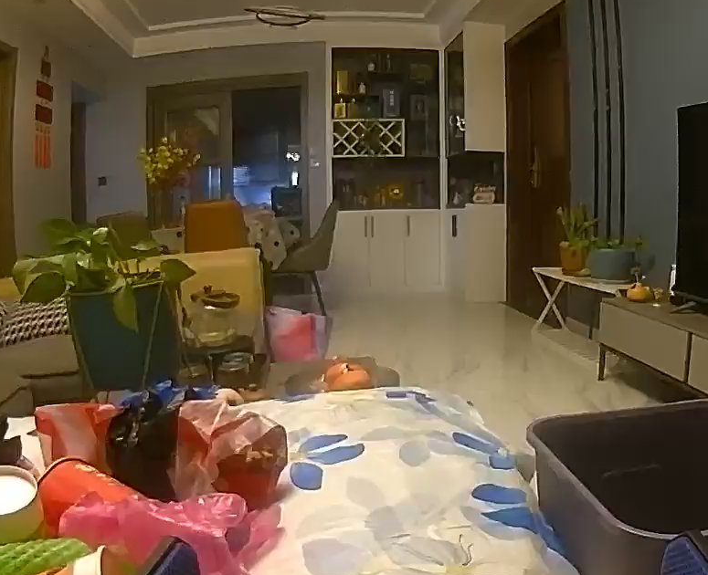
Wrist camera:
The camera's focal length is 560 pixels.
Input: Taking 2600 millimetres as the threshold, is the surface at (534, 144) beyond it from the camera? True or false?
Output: True
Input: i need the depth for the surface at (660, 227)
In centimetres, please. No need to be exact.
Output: The camera is 253 centimetres from the surface at (660, 227).
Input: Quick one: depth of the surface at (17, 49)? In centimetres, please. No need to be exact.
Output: 322 centimetres from the camera.
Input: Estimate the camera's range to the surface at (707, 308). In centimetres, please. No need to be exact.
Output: 205 centimetres.
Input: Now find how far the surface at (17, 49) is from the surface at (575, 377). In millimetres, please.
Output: Roughly 4124 millimetres.
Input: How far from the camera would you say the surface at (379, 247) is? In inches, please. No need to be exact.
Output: Its depth is about 208 inches.
